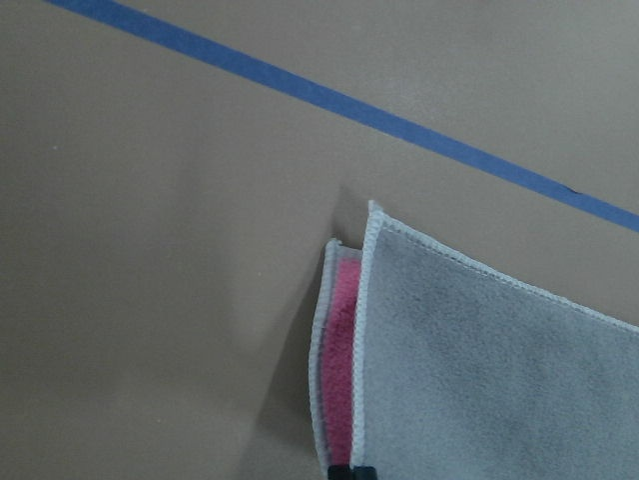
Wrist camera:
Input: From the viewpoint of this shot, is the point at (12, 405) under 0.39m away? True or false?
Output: true
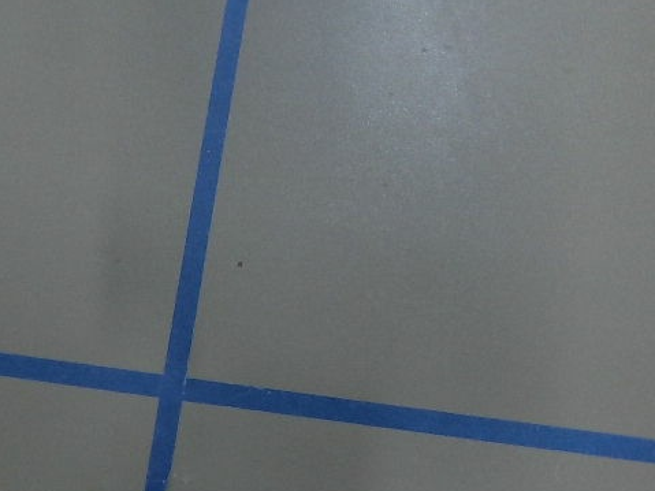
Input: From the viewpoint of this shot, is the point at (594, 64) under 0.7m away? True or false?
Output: true
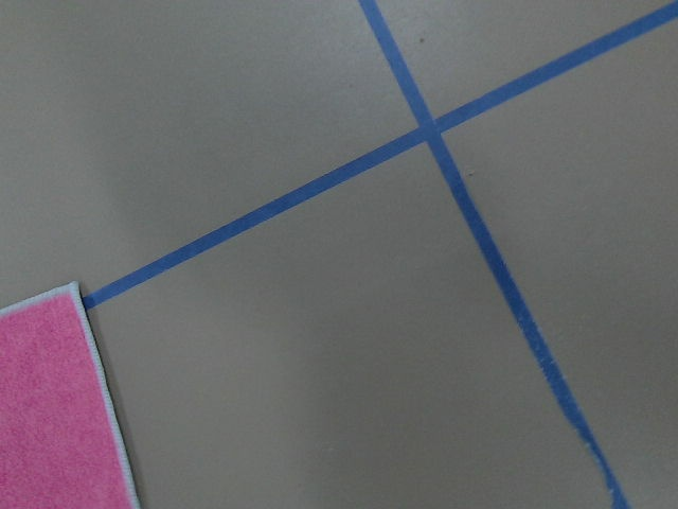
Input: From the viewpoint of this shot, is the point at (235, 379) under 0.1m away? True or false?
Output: false
